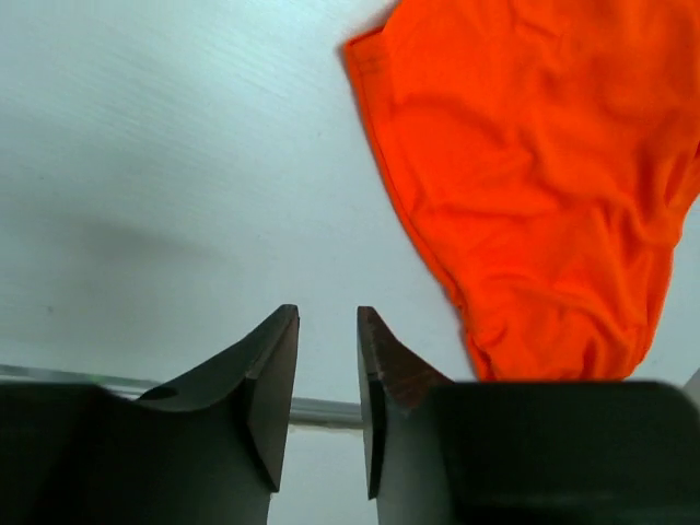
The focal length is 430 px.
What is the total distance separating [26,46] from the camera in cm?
19.9

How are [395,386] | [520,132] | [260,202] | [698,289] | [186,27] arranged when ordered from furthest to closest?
[698,289]
[520,132]
[260,202]
[186,27]
[395,386]

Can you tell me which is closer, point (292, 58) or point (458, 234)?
point (292, 58)

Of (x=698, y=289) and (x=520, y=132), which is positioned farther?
(x=698, y=289)

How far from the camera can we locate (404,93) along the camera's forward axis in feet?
0.912

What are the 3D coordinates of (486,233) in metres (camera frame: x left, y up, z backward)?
(-0.121, 0.028, -0.359)

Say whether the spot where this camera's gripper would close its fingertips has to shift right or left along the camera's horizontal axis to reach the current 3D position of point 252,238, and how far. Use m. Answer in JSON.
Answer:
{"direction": "left", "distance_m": 0.055}

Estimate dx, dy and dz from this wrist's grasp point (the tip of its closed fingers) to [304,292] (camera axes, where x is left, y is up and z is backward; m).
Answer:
(0.023, -0.003, -0.177)

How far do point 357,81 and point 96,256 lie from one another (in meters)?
0.190

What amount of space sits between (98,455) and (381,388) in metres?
0.055

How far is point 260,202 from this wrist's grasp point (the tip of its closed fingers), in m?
0.150

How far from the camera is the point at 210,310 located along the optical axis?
304mm

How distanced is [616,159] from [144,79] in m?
0.380

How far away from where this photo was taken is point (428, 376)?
0.275 feet

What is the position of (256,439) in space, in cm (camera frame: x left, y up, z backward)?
(1.3, -2.7, -6.6)

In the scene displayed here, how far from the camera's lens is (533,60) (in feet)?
0.990

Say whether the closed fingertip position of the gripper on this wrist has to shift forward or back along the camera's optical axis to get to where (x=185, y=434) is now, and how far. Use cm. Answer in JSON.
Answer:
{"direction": "back", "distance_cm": 10.3}

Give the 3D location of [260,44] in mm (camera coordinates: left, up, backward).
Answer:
(45, 123, -236)

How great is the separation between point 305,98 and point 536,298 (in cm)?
30.1

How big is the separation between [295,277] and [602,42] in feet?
0.938

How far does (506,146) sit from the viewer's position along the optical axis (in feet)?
1.082

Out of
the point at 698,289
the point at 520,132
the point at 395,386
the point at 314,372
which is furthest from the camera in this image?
the point at 698,289

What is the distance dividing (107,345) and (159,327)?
34 millimetres

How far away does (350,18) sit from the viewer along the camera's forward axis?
24.6cm

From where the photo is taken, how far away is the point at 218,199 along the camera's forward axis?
26.9cm

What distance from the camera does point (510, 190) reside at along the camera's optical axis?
350 mm

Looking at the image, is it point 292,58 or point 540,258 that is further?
point 540,258
